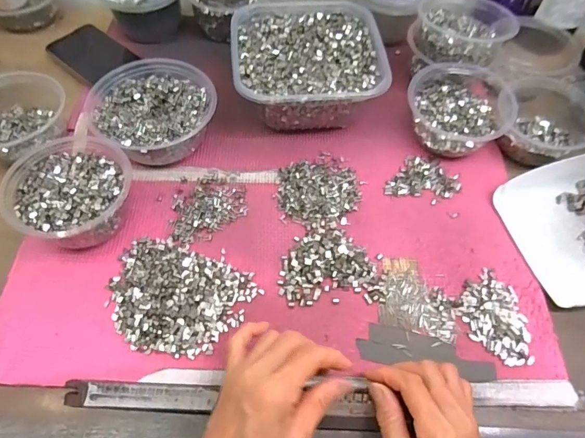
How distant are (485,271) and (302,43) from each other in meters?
0.34

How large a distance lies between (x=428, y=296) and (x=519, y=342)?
0.09 meters

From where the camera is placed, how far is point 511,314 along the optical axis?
1.296 ft

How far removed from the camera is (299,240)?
43.3 centimetres

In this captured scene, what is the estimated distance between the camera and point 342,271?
414mm

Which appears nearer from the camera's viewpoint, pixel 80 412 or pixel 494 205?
pixel 80 412

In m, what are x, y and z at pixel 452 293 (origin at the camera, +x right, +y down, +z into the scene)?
(0.157, 0.073, 0.408)

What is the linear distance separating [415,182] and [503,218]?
102 mm

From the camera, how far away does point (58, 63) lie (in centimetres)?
57.3

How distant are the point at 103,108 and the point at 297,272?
275 millimetres

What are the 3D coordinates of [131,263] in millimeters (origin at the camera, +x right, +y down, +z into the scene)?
(-159, 44, 411)

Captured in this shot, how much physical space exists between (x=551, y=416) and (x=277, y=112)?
39.9 cm

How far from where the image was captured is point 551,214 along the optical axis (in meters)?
0.47

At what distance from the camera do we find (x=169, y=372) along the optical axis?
0.36 metres

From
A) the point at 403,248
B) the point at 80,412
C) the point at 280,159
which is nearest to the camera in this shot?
the point at 80,412

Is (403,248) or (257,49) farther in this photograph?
(257,49)

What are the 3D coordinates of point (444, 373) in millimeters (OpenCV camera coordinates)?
(123, 125, 335)

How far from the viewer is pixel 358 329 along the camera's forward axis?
38.9 centimetres

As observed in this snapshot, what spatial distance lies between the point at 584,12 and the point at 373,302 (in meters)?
0.52

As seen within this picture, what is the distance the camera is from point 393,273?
41.8 cm

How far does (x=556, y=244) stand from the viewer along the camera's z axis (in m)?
0.45

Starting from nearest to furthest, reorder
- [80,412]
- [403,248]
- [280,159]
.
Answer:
[80,412], [403,248], [280,159]

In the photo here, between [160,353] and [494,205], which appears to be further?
[494,205]
